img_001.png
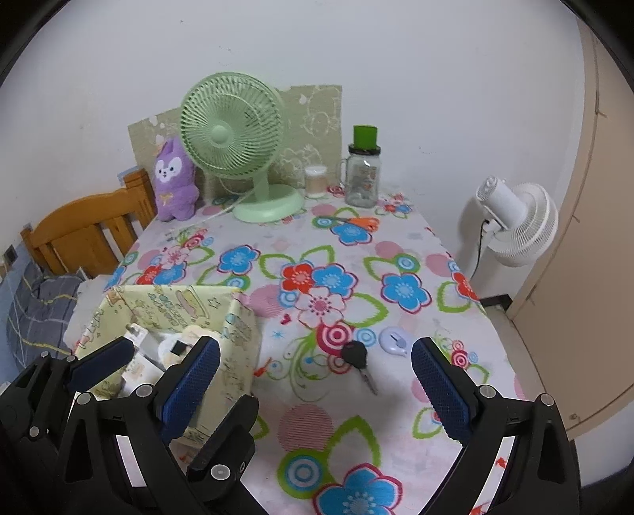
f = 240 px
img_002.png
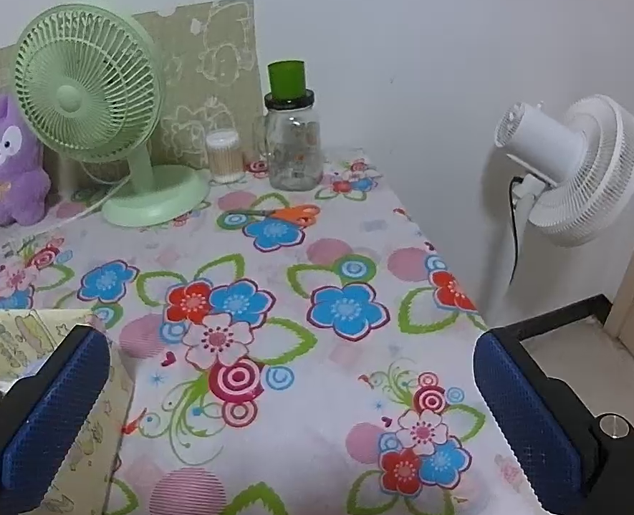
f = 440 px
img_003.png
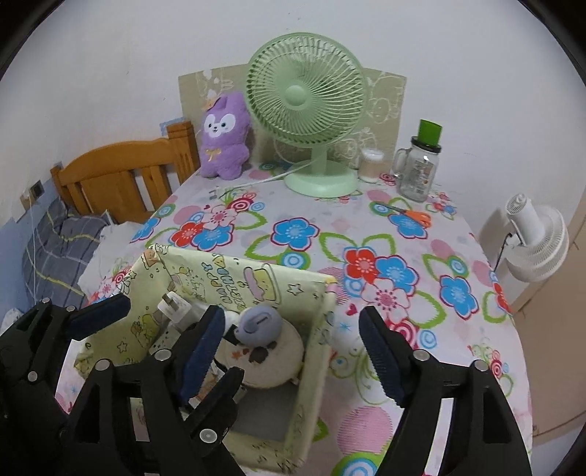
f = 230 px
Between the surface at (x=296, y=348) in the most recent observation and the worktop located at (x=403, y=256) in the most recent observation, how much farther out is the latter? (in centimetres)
14.4 centimetres
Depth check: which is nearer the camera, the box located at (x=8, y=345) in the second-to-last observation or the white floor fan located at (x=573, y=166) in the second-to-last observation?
The box
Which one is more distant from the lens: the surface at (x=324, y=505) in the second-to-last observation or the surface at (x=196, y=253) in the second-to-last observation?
The surface at (x=196, y=253) in the second-to-last observation
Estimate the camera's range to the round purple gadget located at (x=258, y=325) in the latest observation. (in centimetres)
19.3 centimetres
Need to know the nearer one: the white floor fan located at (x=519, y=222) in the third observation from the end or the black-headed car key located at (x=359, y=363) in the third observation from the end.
The black-headed car key
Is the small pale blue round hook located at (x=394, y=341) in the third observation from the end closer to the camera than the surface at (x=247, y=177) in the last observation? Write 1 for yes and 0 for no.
1
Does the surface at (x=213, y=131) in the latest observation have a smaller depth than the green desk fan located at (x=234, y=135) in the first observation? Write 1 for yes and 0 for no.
0
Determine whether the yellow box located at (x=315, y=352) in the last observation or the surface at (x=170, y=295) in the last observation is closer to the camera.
The yellow box located at (x=315, y=352) in the last observation
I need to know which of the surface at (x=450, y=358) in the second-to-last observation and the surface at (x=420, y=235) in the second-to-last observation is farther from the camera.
The surface at (x=420, y=235) in the second-to-last observation
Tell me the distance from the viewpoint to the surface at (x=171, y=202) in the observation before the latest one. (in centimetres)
61.4 centimetres
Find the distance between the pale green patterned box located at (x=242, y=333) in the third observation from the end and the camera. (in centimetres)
22.7 centimetres
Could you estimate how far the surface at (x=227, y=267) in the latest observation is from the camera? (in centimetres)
20.0 centimetres
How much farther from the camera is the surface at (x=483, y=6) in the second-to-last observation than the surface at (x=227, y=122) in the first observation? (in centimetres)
33.7 centimetres
